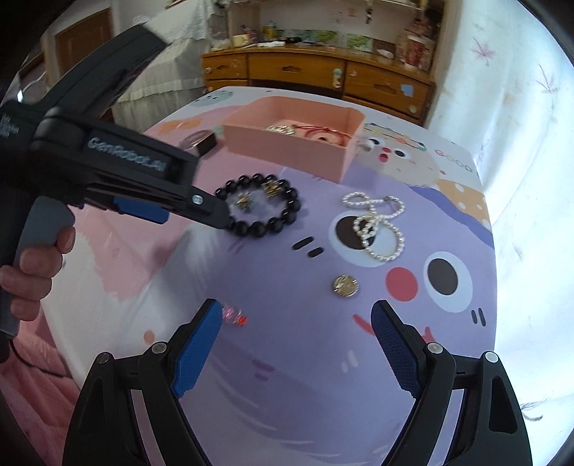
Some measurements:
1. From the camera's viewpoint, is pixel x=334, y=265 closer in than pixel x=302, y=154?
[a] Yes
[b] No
[a]
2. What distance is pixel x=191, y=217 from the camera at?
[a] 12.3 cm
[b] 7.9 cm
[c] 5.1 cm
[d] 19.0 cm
[a]
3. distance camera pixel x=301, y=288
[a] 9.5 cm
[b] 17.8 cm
[b]
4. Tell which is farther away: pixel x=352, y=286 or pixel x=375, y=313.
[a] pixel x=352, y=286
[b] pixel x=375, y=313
[a]
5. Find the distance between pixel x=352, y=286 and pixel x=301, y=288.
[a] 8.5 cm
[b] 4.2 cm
[b]
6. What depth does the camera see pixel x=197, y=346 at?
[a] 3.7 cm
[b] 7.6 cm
[b]
